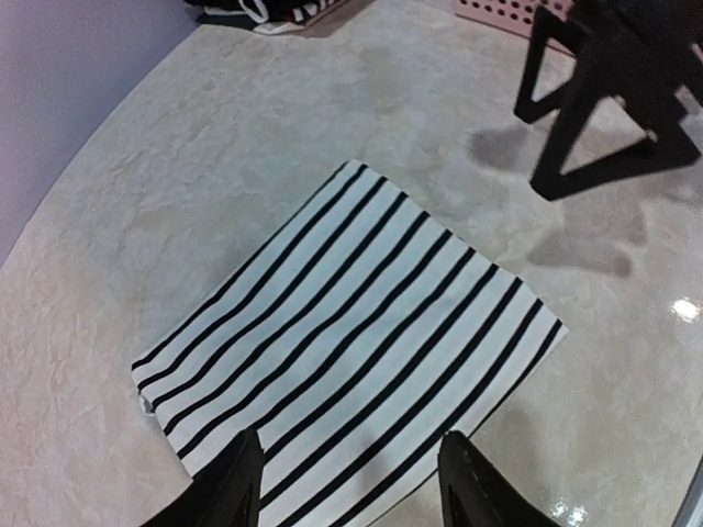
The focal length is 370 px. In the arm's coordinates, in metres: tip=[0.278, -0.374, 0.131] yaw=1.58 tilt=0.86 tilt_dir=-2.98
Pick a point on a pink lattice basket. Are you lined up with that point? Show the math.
Pink lattice basket: pixel (509, 15)
Where the gripper would land, going straight down: (382, 432)
Gap right in the picture ≈ 0.151 m
Gap up in the picture ≈ 0.370 m
Picture right, in the arm's axes = (cos(yaw), sin(yaw)) = (cos(1.58), sin(1.58)) = (-0.009, 1.000)
Picture up, in the arm's axes = (-sin(yaw), cos(yaw)) = (-1.000, -0.009)
Move = gap right * picture right + gap up * picture up = 0.151 * (-0.009, 1.000) + 0.370 * (-1.000, -0.009) = (-0.371, 0.148) m
Goal = tip + move = (0.278, -0.374) + (-0.371, 0.148) = (-0.093, -0.226) m
Length of the move = sqrt((-0.371)^2 + 0.148^2) = 0.399 m
Lined up (within 0.02 m)? 0.399 >= 0.02, so no
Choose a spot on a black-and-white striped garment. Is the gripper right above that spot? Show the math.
Black-and-white striped garment: pixel (365, 337)
Where the gripper would land, going straight down: (382, 432)
Gap right in the picture ≈ -0.009 m
Gap up in the picture ≈ 0.055 m
Picture right, in the arm's axes = (cos(yaw), sin(yaw)) = (cos(1.58), sin(1.58)) = (-0.009, 1.000)
Picture up, in the arm's axes = (-sin(yaw), cos(yaw)) = (-1.000, -0.009)
Move = gap right * picture right + gap up * picture up = -0.009 * (-0.009, 1.000) + 0.055 * (-1.000, -0.009) = (-0.055, -0.009) m
Goal = tip + move = (0.278, -0.374) + (-0.055, -0.009) = (0.223, -0.383) m
Length of the move = sqrt((-0.055)^2 + (-0.009)^2) = 0.056 m
Lined up (within 0.02 m)? 0.056 >= 0.02, so no
